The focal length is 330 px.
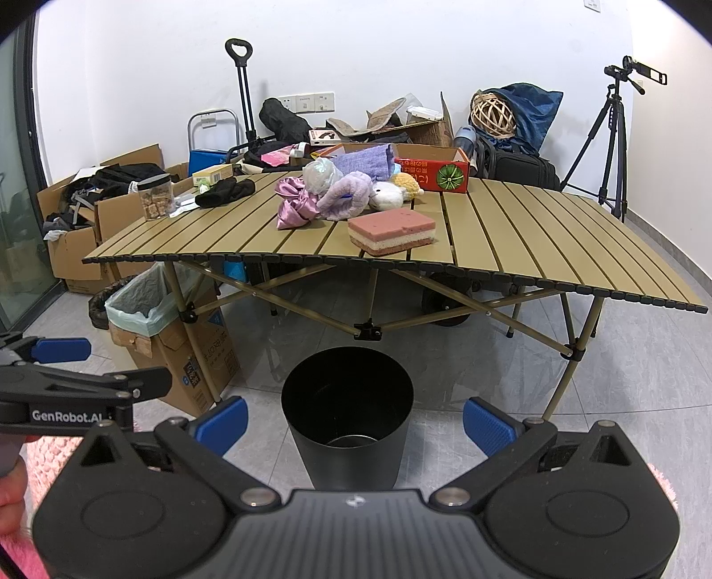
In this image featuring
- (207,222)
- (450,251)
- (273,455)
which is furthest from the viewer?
(273,455)

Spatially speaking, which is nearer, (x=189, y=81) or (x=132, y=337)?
(x=132, y=337)

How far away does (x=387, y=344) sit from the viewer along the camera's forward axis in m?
1.033

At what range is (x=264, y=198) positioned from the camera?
672mm

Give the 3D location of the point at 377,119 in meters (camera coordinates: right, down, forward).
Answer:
(0.066, -0.688, 0.975)

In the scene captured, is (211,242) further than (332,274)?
No

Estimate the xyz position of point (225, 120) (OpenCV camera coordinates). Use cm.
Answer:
(-64.2, -97.8, 130.7)

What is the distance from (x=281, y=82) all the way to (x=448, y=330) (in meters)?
1.285

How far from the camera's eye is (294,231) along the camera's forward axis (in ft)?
1.643

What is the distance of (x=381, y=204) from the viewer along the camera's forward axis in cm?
52.2

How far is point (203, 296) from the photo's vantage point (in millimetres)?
737

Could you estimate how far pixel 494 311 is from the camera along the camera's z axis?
50.8 centimetres

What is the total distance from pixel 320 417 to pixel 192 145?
154.2 cm

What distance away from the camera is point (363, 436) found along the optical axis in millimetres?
716

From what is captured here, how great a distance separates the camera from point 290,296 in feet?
4.156

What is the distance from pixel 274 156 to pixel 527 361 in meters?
1.090

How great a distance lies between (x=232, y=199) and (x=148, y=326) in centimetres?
33.4

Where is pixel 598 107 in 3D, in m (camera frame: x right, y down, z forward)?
(1.097, -0.976, 0.962)

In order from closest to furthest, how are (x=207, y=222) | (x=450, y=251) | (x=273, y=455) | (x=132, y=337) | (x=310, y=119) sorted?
1. (x=450, y=251)
2. (x=207, y=222)
3. (x=132, y=337)
4. (x=273, y=455)
5. (x=310, y=119)

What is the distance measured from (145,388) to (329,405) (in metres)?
0.524

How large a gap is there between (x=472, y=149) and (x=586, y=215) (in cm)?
44.6

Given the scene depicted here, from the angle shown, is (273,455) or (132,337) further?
(273,455)

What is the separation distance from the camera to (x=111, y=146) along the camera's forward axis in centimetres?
139.2
